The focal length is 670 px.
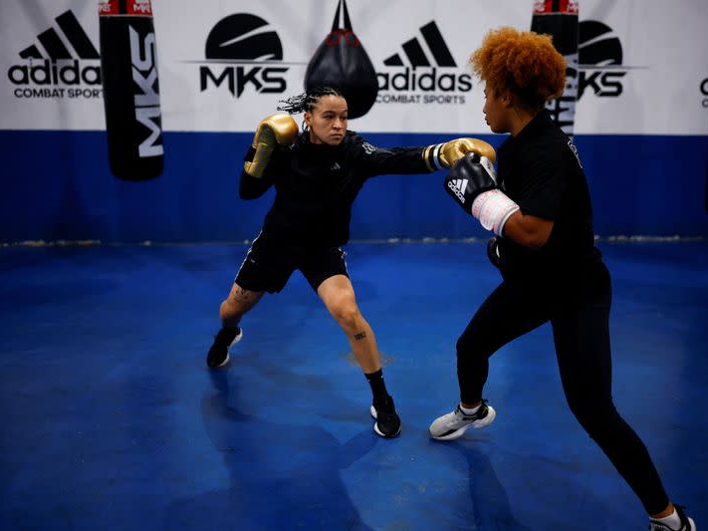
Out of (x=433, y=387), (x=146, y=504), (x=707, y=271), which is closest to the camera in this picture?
(x=146, y=504)

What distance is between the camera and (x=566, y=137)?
1859 millimetres

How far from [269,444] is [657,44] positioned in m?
4.90

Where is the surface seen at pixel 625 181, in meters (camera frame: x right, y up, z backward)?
(2.39, 0.74, -5.89)

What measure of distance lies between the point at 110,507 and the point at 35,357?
58.1 inches

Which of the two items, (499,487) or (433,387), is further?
(433,387)

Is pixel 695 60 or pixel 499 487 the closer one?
pixel 499 487

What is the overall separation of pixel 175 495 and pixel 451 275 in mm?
3013

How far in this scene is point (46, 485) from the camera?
2.28 m

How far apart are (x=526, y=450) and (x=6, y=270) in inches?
155

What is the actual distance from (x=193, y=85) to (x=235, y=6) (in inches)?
27.1

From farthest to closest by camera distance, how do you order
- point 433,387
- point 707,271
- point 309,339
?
point 707,271
point 309,339
point 433,387

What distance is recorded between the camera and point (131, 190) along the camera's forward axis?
216 inches

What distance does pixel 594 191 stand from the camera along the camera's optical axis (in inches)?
232

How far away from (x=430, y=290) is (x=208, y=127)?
91.2 inches

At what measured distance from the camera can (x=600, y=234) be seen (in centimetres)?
601

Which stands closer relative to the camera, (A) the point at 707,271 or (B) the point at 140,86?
(B) the point at 140,86

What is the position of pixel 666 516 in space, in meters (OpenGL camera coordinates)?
(0.89, -0.71, -1.89)

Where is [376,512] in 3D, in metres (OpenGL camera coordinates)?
(0.07, -0.79, -2.15)

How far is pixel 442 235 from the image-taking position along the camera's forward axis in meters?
5.89

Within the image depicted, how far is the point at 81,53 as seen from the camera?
17.0 feet

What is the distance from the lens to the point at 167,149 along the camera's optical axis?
545cm

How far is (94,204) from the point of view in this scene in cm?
549
